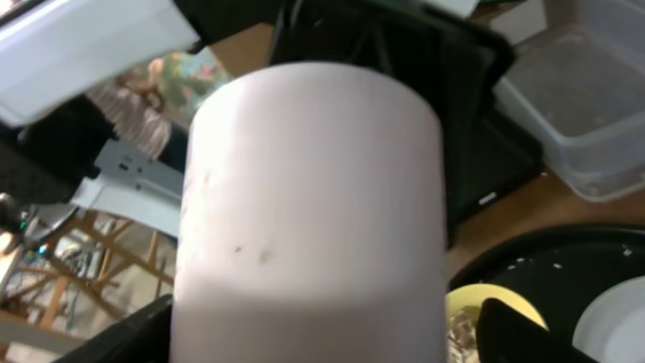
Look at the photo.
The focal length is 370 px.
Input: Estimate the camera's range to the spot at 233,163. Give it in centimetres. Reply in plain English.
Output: From where the picture was taken, the spot at 233,163 is about 8.2 centimetres away.
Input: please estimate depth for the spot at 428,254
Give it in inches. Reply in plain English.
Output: The distance between the lens and the spot at 428,254 is 3.3 inches.
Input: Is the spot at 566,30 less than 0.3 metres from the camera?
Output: no
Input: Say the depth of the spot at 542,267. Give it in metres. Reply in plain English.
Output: Along the camera's viewing axis, the spot at 542,267 is 0.423 metres out.
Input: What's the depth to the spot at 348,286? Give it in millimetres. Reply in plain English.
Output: The spot at 348,286 appears at a camera distance of 72 millimetres.
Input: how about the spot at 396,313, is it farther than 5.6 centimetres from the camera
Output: yes
